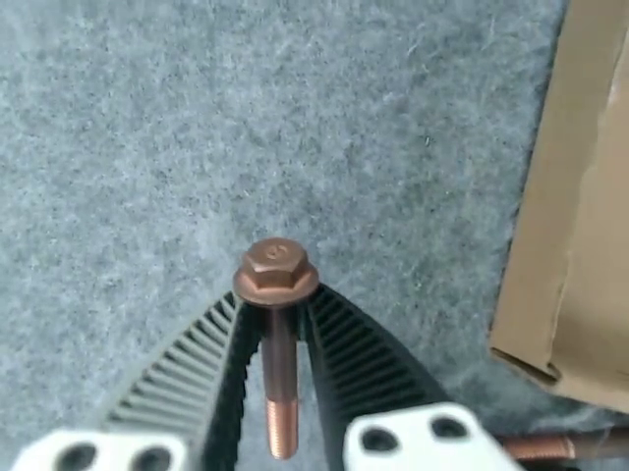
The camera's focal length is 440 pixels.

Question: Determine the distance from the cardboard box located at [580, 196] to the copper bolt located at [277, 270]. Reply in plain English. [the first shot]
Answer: Measured point to point, the cardboard box located at [580, 196] and the copper bolt located at [277, 270] are 3.6 in apart.

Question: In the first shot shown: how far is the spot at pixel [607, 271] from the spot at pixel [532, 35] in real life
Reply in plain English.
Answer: The distance from the spot at pixel [532, 35] to the spot at pixel [607, 271] is 3.8 in.

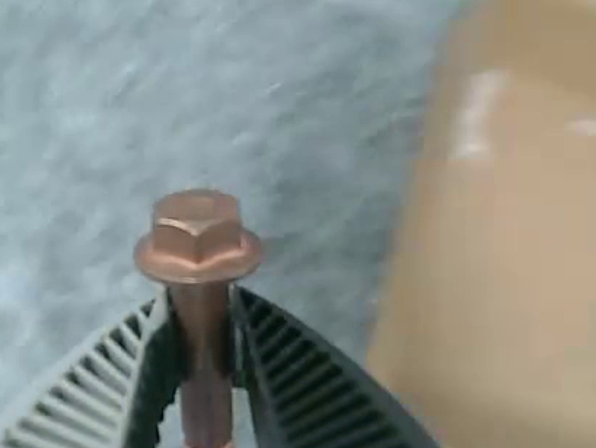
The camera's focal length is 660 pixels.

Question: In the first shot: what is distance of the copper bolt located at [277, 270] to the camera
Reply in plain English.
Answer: The distance between the lens and the copper bolt located at [277, 270] is 4.3 in.

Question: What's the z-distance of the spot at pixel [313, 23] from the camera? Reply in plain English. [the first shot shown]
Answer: The spot at pixel [313, 23] has a depth from the camera of 6.8 in.

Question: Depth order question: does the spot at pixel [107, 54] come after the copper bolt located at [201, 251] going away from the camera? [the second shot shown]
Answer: yep

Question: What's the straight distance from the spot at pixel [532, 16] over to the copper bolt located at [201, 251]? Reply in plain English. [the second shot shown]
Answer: The distance separating the spot at pixel [532, 16] and the copper bolt located at [201, 251] is roughly 6.9 in.

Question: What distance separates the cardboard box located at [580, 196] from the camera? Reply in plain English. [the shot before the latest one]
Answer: The cardboard box located at [580, 196] sits 5.1 in from the camera.

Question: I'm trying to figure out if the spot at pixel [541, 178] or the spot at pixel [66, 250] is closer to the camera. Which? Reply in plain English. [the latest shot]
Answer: Measured from the camera, the closer of the spot at pixel [541, 178] and the spot at pixel [66, 250] is the spot at pixel [66, 250].

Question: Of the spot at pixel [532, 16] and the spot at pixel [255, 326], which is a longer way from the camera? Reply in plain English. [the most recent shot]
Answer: Comparing the spot at pixel [255, 326] and the spot at pixel [532, 16], the more distant object is the spot at pixel [532, 16].

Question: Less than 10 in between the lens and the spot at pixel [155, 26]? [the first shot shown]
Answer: yep

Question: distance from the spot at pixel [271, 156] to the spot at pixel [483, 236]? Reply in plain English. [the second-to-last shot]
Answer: Measured point to point, the spot at pixel [271, 156] and the spot at pixel [483, 236] are 3.4 in apart.

